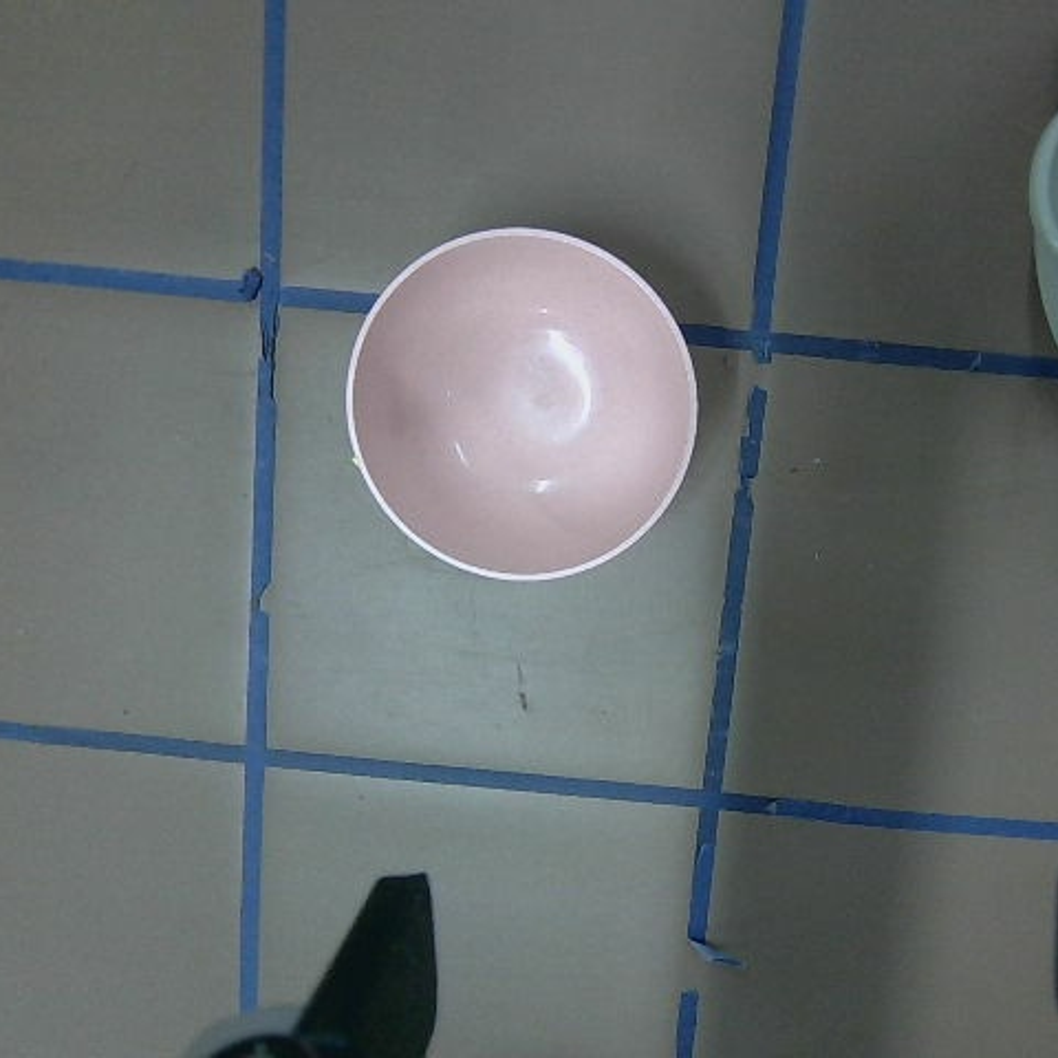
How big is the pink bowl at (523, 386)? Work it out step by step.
True size ≈ 15.2 cm
Opposite edges: (521, 230), (521, 578)
Apparent size = 578 - 230 = 348 px
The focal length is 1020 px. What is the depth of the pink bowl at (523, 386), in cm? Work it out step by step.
Depth = focal length × true size / apparent size = 1020 × 15.2 / 348 = 44.6 cm
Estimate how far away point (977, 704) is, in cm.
52.3
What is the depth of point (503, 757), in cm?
53.3
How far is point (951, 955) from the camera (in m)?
0.55
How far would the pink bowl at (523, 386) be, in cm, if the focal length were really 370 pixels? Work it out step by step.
Depth = focal length × true size / apparent size = 370 × 15.2 / 348 = 16.2 cm
